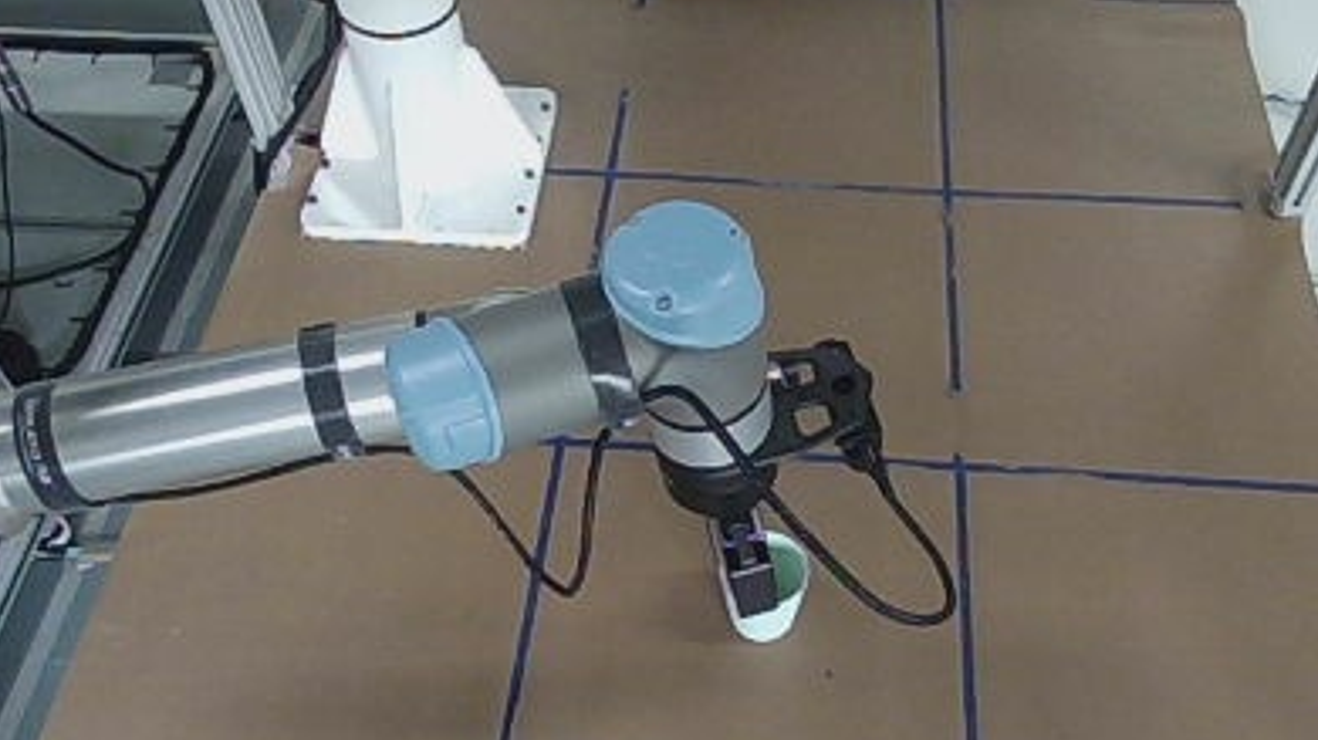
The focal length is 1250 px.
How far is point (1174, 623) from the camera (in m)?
1.142
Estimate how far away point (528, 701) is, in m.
1.091
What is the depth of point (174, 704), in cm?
109.0
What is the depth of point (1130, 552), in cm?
118.1
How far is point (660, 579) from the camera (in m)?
1.161
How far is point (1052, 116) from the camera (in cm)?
155.4
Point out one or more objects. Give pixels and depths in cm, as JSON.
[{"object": "white mounting column", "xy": [413, 136], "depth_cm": 136.0}]
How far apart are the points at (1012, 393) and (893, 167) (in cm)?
36.5
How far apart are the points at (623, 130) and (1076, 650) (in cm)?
83.9
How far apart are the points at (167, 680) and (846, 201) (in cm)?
88.6
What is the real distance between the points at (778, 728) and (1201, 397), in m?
0.582
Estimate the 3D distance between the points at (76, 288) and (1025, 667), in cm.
201.0
